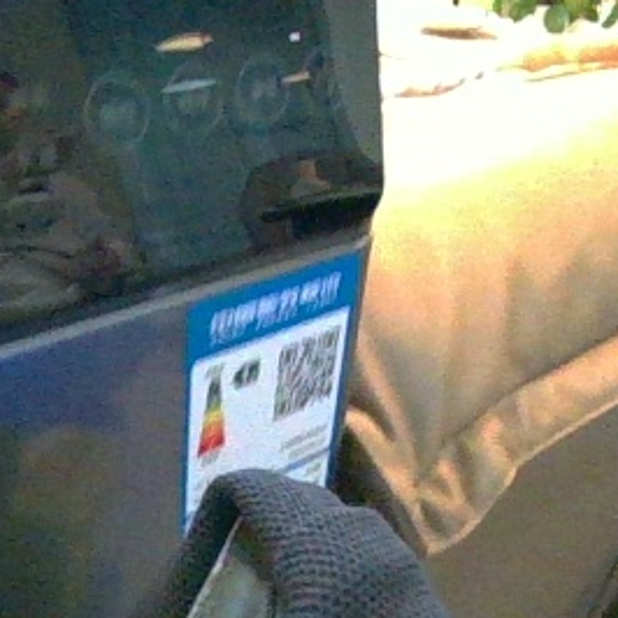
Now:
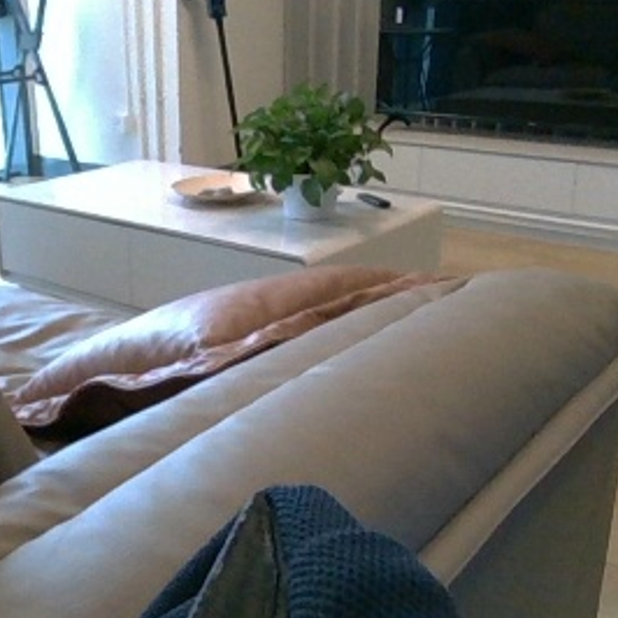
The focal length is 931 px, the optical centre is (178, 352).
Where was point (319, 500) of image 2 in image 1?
on the gripper
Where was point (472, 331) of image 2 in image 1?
out of view
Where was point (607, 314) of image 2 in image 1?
out of view
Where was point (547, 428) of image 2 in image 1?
out of view
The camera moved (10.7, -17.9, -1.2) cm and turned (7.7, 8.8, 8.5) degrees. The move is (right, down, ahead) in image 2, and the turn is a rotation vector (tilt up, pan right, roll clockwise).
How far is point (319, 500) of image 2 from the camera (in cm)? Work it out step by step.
In image 1: it moves with the camera, so can't triangulate
Estimated depth ~ 9.5 cm
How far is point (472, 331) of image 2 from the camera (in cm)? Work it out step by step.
In image 1: out of view, so can't triangulate
Estimated depth ~ 88.4 cm
